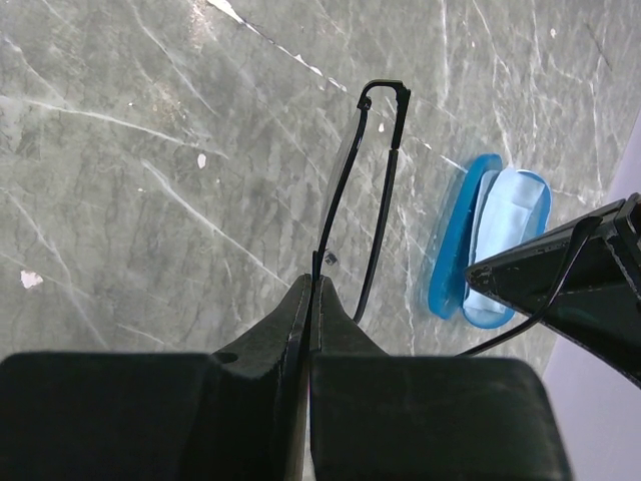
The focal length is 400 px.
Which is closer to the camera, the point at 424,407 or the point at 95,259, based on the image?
the point at 424,407

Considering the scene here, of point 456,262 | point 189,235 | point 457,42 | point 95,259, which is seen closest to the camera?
point 95,259

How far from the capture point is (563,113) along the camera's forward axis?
458 mm

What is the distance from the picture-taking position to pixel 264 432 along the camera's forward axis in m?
0.06

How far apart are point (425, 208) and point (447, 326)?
138 millimetres

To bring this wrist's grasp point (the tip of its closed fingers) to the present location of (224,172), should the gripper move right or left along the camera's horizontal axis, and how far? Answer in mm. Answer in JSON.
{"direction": "left", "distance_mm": 58}

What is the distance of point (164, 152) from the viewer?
22.0cm

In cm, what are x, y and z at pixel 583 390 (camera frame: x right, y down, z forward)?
(37.2, 22.1, 56.7)

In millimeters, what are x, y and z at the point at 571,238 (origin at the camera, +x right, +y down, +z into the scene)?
(103, 0, 165)

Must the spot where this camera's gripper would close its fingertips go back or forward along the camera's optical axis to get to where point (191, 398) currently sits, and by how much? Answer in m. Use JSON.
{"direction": "back", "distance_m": 0.117}

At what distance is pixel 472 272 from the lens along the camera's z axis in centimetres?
21.3

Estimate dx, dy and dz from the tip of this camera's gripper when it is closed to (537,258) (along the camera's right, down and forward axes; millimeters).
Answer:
(103, -9, 34)

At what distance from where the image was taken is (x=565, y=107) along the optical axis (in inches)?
18.01

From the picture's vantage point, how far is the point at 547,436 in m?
0.03

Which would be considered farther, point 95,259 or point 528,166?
point 528,166

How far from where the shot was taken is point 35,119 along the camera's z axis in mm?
184

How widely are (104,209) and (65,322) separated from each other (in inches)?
2.51

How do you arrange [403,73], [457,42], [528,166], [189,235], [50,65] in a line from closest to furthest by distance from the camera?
[50,65], [189,235], [403,73], [457,42], [528,166]

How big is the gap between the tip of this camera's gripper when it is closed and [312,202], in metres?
0.14

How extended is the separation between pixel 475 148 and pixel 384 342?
203mm

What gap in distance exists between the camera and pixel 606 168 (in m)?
0.56

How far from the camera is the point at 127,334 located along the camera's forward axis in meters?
0.23

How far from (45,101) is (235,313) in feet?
0.52

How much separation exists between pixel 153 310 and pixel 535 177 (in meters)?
0.36

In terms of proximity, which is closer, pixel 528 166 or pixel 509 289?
pixel 509 289

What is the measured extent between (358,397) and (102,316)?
0.23m

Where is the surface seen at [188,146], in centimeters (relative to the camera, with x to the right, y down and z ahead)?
(-8.0, -5.3, 22.7)
